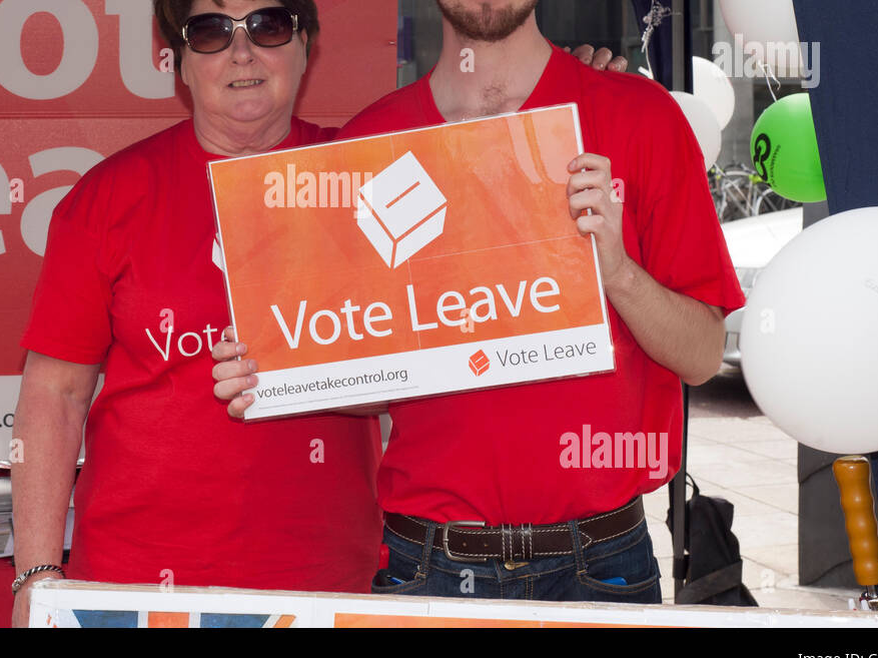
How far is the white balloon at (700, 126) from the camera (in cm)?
492.6
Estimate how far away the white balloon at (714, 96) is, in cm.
550.8
